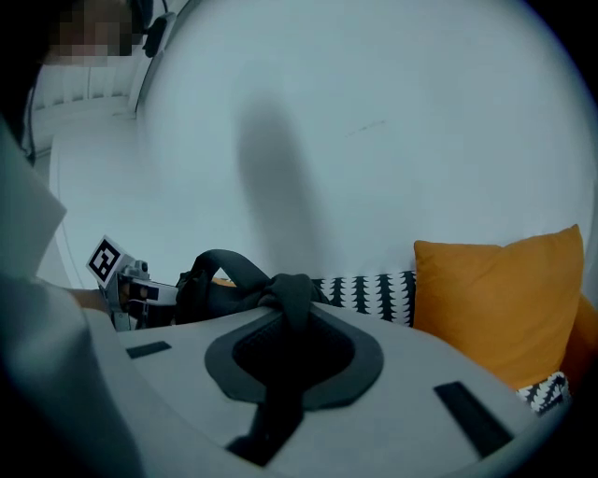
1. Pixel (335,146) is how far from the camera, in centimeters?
Close to 30.5 centimeters.
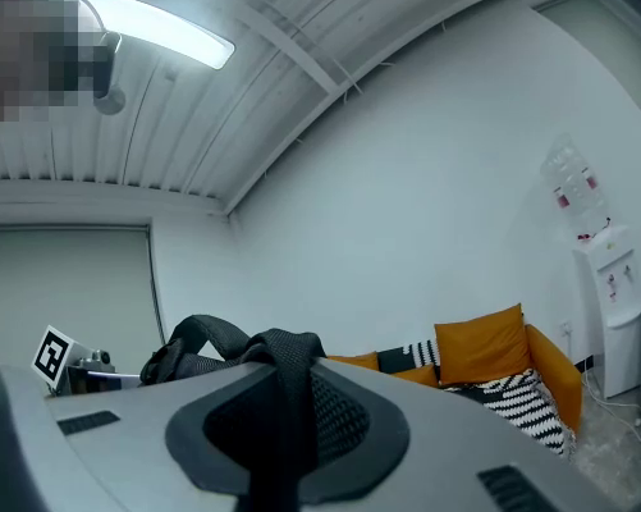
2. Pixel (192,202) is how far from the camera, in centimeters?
Close to 199.6 centimeters.
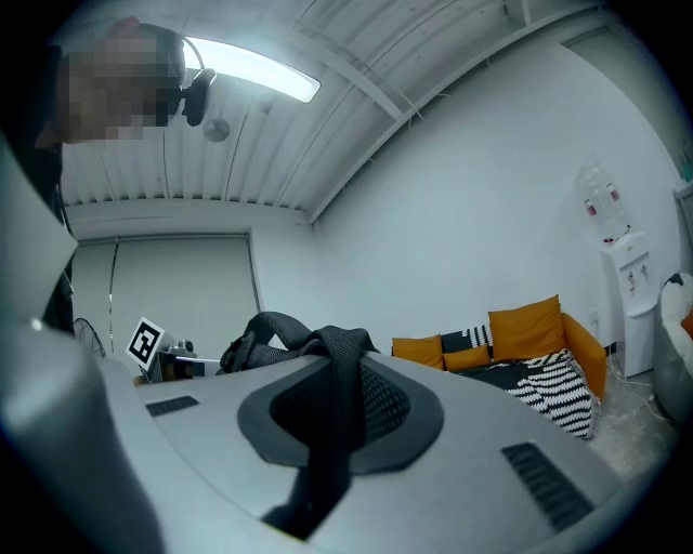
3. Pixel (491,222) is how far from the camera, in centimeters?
Close to 100.7 centimeters.
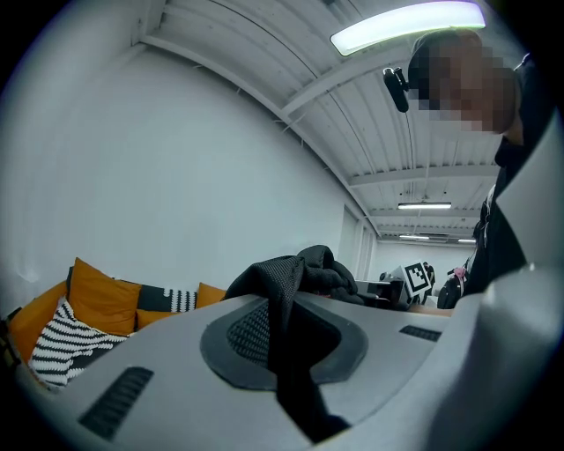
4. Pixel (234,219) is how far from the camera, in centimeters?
Close to 118.1 centimeters.
